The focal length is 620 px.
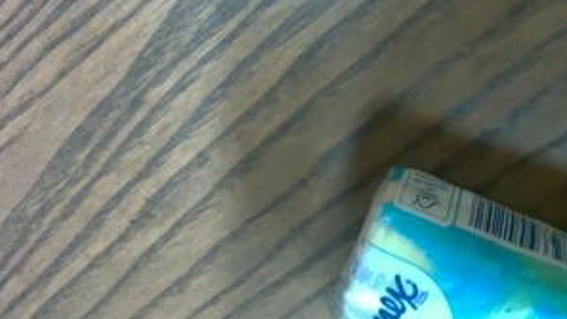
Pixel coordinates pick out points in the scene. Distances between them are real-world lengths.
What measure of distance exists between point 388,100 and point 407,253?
3.6 cm

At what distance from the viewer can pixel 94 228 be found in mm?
179

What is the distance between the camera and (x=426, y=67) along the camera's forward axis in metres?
0.134

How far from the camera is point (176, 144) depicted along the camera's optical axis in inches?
6.35

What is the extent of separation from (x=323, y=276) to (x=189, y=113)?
0.172 feet

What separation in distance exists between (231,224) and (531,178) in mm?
76

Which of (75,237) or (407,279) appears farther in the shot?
(75,237)

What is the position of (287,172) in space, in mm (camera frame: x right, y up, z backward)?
(2, -3, -154)

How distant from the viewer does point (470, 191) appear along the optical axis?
0.134m

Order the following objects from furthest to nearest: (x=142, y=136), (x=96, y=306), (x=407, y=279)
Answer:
(x=96, y=306), (x=142, y=136), (x=407, y=279)

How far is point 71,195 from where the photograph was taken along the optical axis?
17.8 cm

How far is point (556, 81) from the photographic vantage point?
4.92 inches

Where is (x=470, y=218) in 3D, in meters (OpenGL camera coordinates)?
(0.039, -0.012, -0.124)

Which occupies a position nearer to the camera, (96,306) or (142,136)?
(142,136)

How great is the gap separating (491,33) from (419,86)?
2.0 centimetres

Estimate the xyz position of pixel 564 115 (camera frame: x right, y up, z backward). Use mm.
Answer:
(61, 10, -127)

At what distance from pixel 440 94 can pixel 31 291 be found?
13.4 centimetres

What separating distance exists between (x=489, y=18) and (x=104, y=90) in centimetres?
9.4

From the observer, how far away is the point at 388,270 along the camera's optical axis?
0.125 m

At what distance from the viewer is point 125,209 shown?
0.570ft

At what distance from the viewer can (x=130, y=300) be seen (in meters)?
0.185

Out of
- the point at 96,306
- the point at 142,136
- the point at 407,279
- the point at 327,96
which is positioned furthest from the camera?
the point at 96,306
